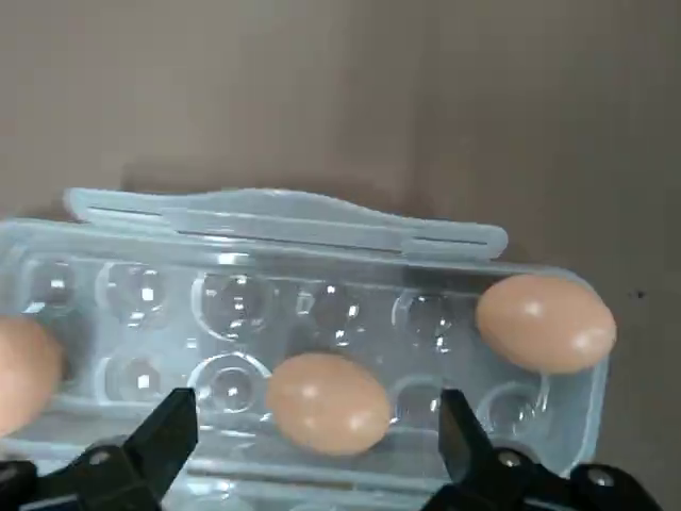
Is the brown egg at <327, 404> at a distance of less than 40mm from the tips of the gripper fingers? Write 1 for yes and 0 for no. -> 1
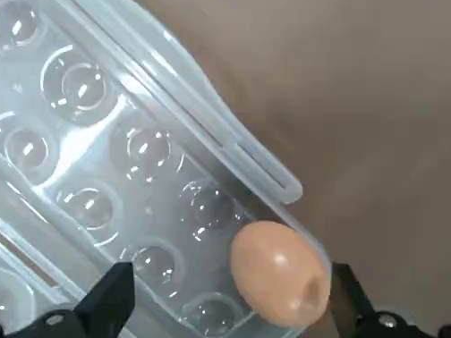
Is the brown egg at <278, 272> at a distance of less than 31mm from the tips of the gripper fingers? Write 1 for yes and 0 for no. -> 1
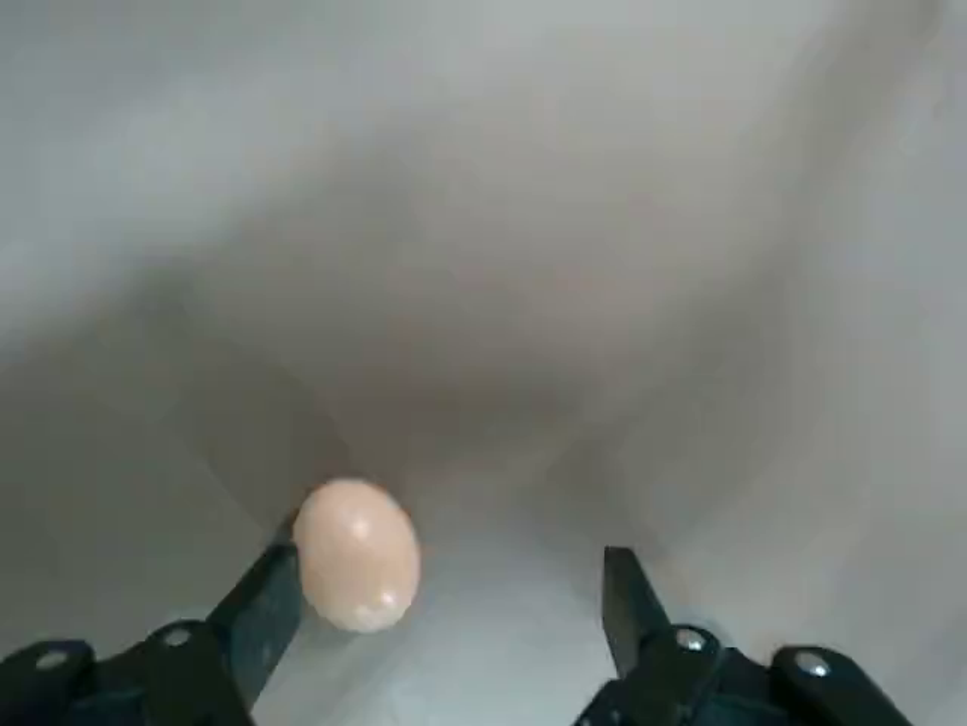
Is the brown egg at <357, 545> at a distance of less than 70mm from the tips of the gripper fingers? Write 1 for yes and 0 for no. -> 1
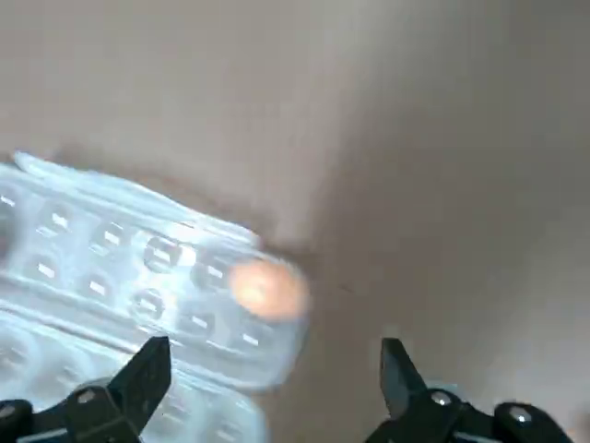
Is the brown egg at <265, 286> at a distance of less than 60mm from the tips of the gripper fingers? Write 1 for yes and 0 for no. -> 0
